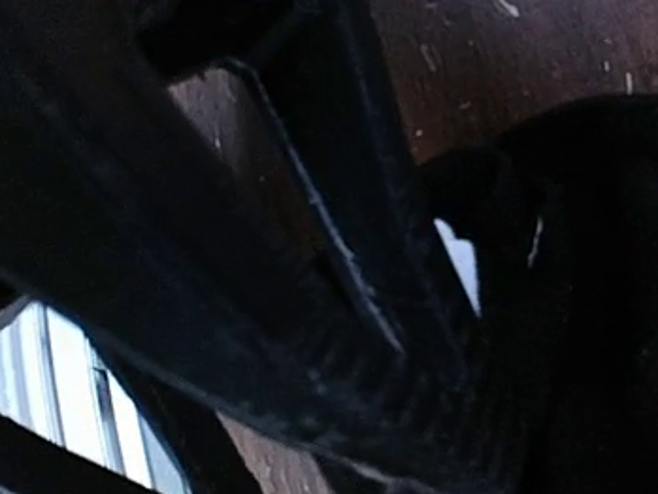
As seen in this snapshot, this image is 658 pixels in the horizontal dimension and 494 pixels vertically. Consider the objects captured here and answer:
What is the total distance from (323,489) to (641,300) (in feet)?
0.232

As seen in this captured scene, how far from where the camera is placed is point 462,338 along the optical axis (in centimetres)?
7.4

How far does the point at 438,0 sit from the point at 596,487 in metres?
0.087

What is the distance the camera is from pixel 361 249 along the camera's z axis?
7.4cm

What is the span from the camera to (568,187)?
3.43 inches

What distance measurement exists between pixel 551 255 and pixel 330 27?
4.4 centimetres

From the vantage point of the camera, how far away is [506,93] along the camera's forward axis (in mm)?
102

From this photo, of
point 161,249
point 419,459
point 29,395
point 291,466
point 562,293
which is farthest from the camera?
point 29,395

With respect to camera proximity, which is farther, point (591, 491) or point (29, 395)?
point (29, 395)

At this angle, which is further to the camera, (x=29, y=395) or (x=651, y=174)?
(x=29, y=395)

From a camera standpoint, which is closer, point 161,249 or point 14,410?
point 161,249

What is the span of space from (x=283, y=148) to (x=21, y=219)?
42 mm

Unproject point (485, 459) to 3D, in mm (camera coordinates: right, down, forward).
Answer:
(18, 25, 71)

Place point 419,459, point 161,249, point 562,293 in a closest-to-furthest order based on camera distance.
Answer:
point 161,249
point 419,459
point 562,293

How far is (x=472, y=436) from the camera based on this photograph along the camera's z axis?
7.0 cm

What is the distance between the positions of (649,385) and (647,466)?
0.011 metres

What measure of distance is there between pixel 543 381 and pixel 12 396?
0.591ft

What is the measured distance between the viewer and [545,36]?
98 mm

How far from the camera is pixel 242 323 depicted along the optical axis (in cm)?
4.8

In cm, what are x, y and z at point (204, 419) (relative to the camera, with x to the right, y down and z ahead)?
(-2.1, 2.9, 10.5)

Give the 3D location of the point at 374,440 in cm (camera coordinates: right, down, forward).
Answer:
(0.4, 1.8, 5.9)

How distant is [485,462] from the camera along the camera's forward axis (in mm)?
70

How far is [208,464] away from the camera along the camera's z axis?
9.9 centimetres
